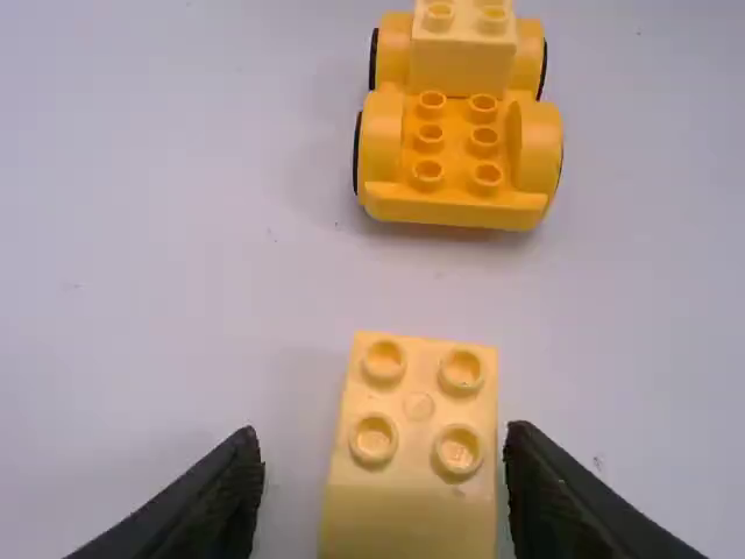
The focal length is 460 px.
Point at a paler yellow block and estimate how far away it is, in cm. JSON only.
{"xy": [465, 56], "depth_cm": 13.9}
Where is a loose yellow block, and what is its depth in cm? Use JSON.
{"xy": [419, 425], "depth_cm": 8.6}
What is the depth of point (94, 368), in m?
0.119
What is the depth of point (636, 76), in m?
0.194
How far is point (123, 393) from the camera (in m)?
0.116
